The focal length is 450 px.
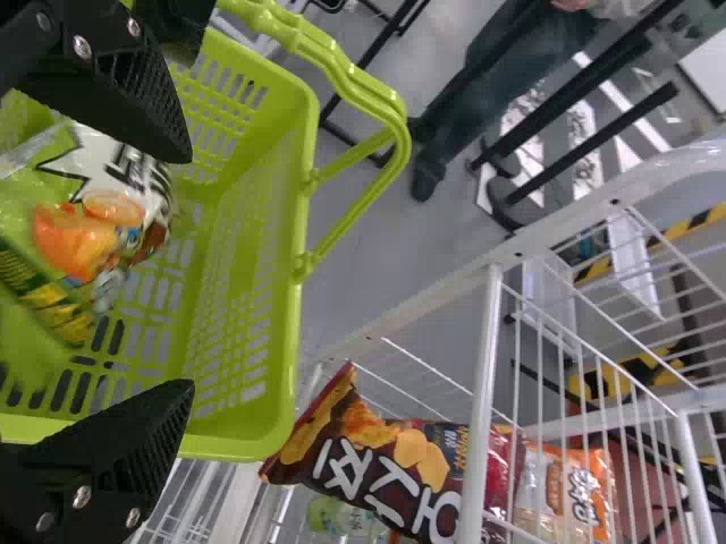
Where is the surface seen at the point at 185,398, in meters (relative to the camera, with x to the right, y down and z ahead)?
(-0.061, 0.044, 0.150)

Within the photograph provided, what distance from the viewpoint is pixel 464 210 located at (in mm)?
2130

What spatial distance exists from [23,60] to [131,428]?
94 millimetres

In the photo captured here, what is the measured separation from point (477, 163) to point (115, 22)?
2380 mm

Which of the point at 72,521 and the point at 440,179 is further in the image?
the point at 440,179

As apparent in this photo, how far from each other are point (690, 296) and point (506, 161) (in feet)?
4.82

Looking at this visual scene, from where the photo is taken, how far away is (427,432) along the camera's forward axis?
45.1 centimetres

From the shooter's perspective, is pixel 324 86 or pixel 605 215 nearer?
pixel 605 215

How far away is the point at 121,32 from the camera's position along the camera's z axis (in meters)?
0.11

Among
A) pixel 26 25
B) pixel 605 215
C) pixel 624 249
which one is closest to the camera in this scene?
pixel 26 25

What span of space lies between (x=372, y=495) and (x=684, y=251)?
204.8cm

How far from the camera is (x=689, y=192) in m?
2.02

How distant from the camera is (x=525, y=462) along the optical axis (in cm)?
46.8

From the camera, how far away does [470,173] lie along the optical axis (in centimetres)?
231.8

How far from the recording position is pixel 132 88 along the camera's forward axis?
0.12 meters

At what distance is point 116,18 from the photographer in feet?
0.37

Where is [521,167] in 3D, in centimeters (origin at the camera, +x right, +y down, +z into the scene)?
(88.8, -59.5, 258.5)

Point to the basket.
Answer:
[262,273]
